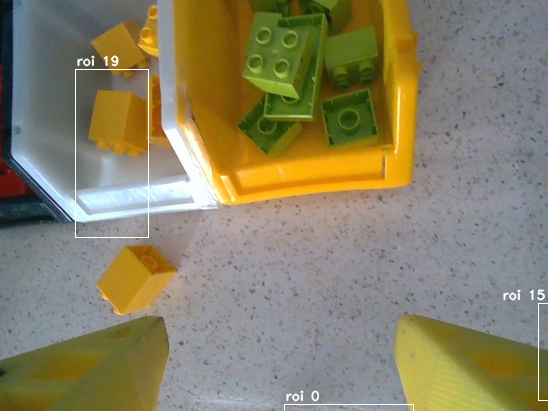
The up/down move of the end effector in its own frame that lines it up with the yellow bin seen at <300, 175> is 1 mm up.
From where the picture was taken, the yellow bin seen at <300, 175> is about 201 mm away.
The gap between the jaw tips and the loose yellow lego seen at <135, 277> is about 173 mm.
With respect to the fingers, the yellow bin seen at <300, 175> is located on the right.
